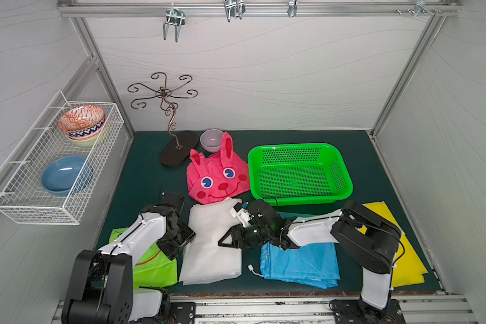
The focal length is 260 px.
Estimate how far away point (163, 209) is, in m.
0.650
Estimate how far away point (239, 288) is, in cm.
80.2
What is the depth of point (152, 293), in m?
0.620
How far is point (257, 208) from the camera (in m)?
0.713
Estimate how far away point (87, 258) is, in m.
0.441
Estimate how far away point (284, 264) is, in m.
0.822
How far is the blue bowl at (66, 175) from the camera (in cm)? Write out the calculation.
Physical size ≈ 13.5 cm
Edges: (40, 175), (92, 175)
Size in pixels = 92 − 40 = 52 px
Distance from the camera = focal length × physical size ÷ size in pixels = 260 × 13.5 ÷ 52 = 67.5 cm
